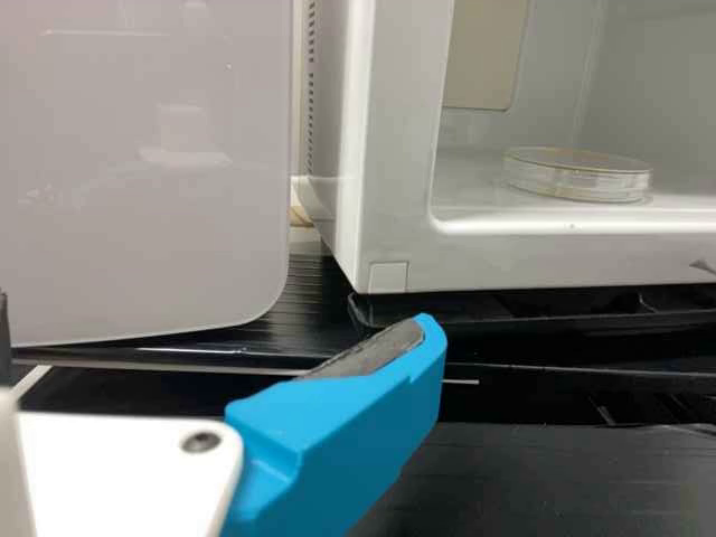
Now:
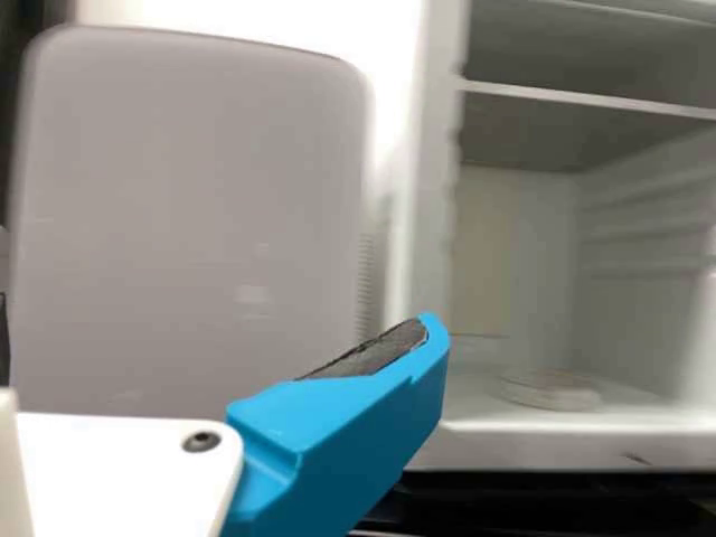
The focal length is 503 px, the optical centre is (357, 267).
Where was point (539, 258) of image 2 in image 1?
out of view
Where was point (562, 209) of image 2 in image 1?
out of view
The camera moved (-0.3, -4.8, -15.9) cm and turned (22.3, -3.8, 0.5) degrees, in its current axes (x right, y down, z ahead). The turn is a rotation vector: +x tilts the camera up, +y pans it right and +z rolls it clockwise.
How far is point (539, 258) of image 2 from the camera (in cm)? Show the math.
Match in image 1: out of view, so can't triangulate
Depth ~ 57.5 cm
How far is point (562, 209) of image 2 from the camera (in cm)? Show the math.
Match in image 1: out of view, so can't triangulate
Depth ~ 57.2 cm
